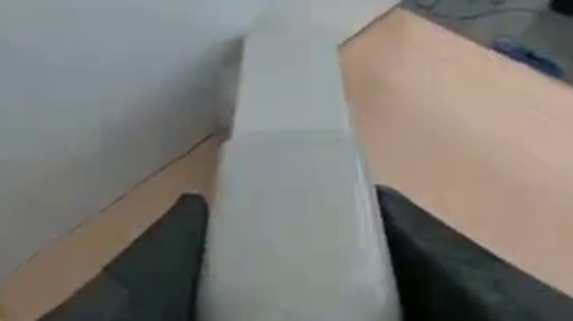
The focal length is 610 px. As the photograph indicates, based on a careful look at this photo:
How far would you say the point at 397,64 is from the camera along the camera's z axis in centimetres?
23.6

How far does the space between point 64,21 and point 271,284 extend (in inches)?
2.79

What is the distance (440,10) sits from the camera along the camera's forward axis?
2.13 metres

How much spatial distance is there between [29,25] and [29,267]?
0.216 feet

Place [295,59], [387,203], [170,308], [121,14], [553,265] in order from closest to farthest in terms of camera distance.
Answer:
1. [170,308]
2. [387,203]
3. [121,14]
4. [295,59]
5. [553,265]

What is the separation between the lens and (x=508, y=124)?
220 mm

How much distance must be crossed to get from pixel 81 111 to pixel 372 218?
75 mm

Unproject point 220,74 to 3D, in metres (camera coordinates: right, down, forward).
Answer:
(-0.019, -0.025, 0.171)

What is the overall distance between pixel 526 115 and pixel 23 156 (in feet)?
0.57

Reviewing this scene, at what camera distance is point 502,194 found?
0.639 ft

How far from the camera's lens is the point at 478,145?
0.689ft

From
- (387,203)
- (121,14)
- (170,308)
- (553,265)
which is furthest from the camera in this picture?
(553,265)

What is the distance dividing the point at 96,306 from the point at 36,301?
8.7cm

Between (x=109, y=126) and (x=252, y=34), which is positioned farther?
(x=252, y=34)

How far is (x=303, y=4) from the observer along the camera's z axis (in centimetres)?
18.8

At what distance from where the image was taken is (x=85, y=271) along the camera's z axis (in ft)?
0.48

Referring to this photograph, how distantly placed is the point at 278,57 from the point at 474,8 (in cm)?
219.4

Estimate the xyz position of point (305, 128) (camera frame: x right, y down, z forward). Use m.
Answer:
(0.003, -0.006, 0.111)

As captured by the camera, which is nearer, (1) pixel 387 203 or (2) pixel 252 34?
(1) pixel 387 203

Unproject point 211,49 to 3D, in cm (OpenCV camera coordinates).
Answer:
(-2.0, -3.0, 16.0)

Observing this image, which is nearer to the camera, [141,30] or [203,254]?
[203,254]

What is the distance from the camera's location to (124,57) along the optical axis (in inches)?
5.26

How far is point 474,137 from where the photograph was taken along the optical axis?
212mm
